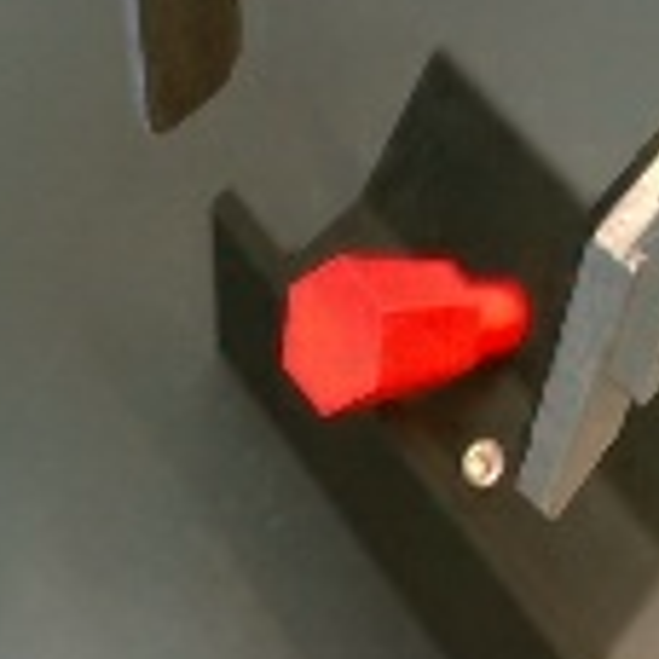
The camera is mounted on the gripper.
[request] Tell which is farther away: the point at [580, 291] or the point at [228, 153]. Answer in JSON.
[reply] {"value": "point at [228, 153]"}
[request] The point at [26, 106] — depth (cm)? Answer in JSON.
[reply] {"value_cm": 29}
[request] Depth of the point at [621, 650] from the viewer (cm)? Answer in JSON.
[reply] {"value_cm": 23}
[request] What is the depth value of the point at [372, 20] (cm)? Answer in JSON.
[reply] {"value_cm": 32}
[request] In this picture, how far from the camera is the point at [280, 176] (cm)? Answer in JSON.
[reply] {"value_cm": 29}
